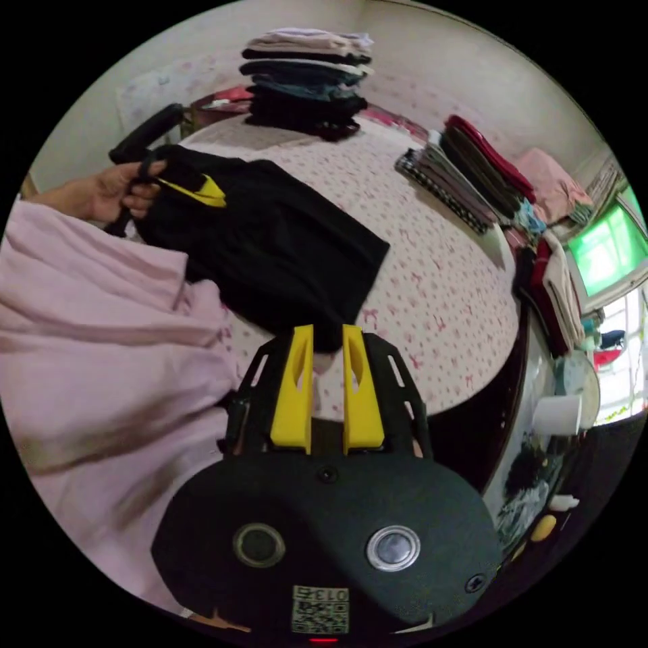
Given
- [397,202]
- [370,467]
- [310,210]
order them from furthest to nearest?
[397,202] > [310,210] > [370,467]

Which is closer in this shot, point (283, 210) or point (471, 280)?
point (283, 210)

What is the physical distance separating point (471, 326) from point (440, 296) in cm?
12.5

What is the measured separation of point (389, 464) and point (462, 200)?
87.0cm

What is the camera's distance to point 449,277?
435mm

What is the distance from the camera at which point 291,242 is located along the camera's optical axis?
0.35m

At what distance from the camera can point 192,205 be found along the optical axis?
0.999 ft

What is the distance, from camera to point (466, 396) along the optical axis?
1.149 ft

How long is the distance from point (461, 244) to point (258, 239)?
619 millimetres

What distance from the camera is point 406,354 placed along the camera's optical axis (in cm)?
34.1

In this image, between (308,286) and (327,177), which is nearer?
(308,286)

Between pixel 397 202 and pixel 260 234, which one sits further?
pixel 397 202

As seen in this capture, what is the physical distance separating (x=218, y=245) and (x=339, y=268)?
0.791 feet

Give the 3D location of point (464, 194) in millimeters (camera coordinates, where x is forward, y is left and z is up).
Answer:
(487, -523, 509)

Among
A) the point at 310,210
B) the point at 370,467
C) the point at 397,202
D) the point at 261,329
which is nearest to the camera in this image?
the point at 370,467

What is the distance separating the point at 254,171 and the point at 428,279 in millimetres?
528

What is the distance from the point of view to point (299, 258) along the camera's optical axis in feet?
1.11

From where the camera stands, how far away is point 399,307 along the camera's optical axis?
14.41 inches

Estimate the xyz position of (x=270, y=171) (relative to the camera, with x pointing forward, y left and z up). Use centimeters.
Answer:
(38.3, 14.4, 41.4)

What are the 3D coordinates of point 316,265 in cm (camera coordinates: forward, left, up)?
(34.5, 1.6, 12.2)

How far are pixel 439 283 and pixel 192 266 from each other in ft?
1.77

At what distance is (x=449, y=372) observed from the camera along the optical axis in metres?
0.35

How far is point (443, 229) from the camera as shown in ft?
1.63
